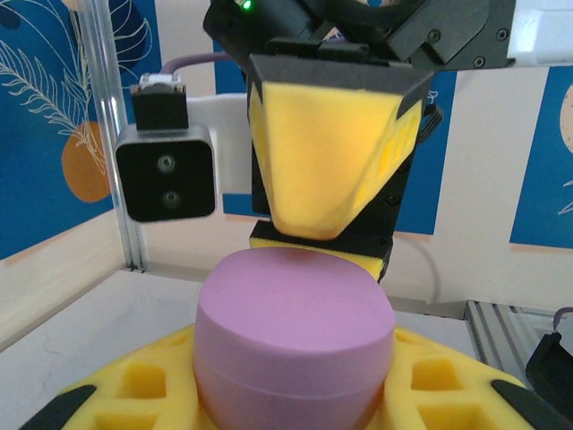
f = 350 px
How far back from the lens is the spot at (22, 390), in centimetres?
47.1 cm.
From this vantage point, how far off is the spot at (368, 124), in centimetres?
8.2 cm.
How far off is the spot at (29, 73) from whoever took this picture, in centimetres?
56.9 cm.
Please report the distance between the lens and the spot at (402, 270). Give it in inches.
26.7 in.
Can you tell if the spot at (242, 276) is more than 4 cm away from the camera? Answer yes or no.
Yes.
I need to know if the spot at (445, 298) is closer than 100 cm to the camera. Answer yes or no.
Yes.
